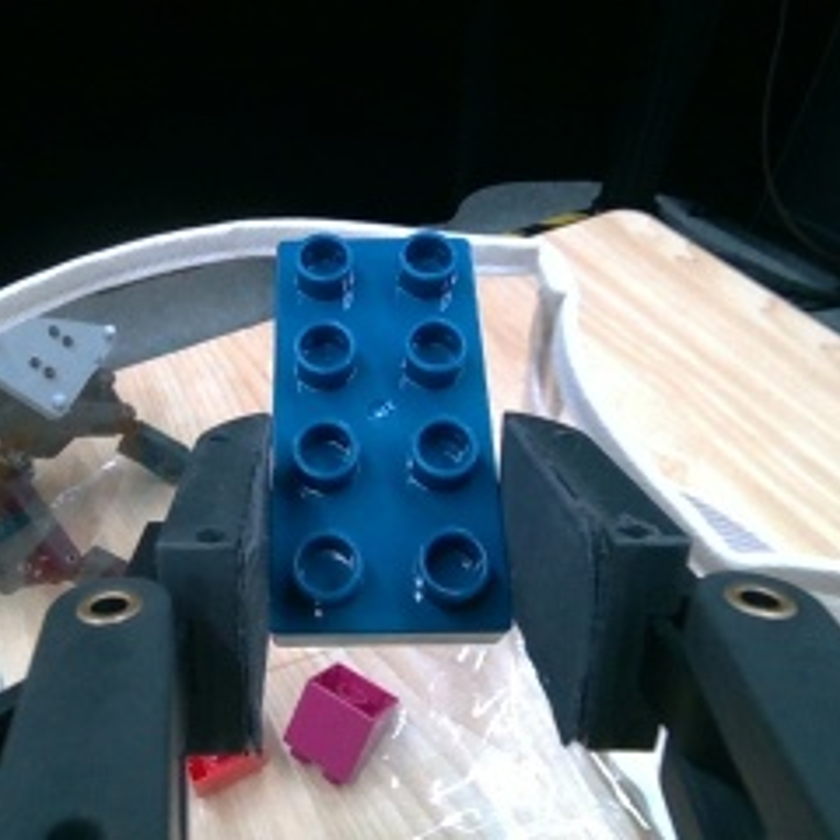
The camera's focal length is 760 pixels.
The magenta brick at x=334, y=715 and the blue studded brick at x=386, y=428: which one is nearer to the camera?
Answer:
the blue studded brick
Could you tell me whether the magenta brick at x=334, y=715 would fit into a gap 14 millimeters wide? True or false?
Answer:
false
